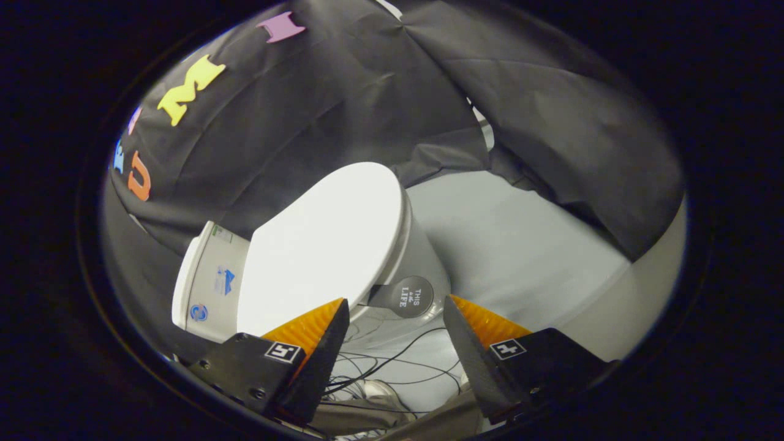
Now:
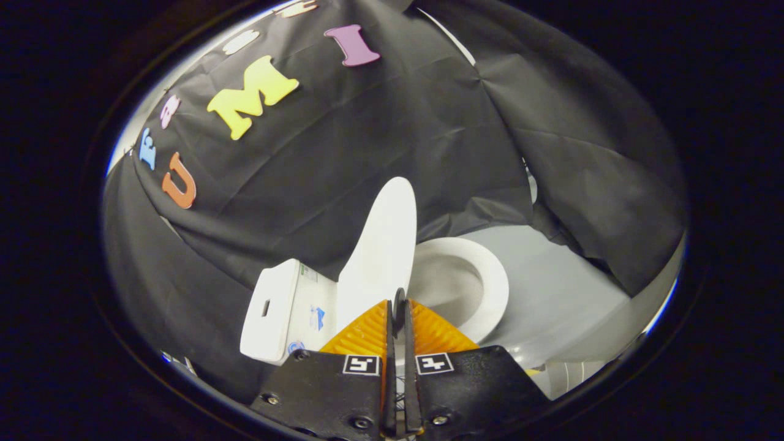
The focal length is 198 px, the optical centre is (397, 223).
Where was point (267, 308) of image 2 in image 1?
[185, 269]
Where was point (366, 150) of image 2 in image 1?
[292, 108]
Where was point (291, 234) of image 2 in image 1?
[232, 205]
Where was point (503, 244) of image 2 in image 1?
[458, 194]
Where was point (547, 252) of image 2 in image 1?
[511, 200]
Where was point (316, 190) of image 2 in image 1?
[250, 156]
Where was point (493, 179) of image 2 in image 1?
[435, 123]
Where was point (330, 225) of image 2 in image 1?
[269, 191]
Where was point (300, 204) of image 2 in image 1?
[238, 173]
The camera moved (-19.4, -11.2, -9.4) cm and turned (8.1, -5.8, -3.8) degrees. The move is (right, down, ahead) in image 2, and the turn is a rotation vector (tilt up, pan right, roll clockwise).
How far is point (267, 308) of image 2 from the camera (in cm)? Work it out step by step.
Same point in image 1: (185, 269)
Lens distortion: too large to triangulate
Depth by eye: about 37.2 cm
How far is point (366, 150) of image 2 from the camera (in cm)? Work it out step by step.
Same point in image 1: (292, 108)
Lens distortion: too large to triangulate
Depth by eye: about 77.9 cm
